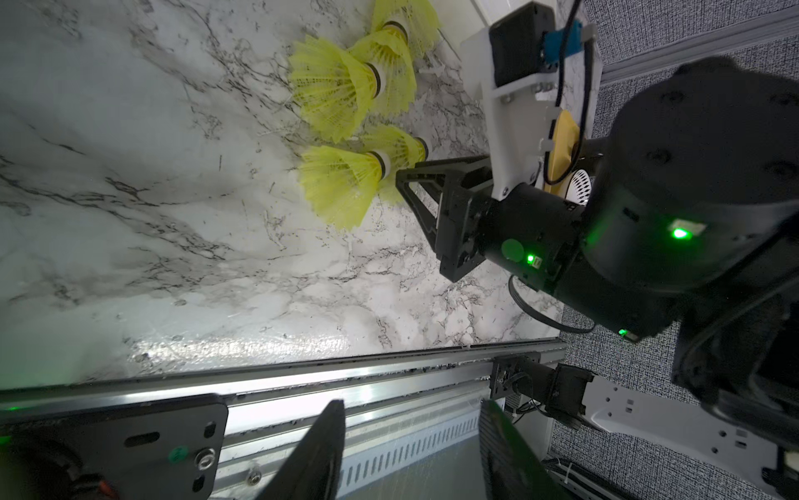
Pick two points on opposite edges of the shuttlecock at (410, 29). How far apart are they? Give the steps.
True size: about 6.2 cm
Edge pixels: (371, 29), (438, 29)
Size in the image = 438 - 371 = 67 px
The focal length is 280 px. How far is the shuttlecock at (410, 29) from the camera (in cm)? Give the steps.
Depth = focal length * true size / size in the image = 280 * 6.2 / 67 = 25.9 cm
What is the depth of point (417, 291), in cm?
33.8
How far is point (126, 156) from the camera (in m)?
0.159
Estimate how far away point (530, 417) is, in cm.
63.0
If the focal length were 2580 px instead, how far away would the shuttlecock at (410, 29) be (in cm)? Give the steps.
Depth = focal length * true size / size in the image = 2580 * 6.2 / 67 = 238.7 cm
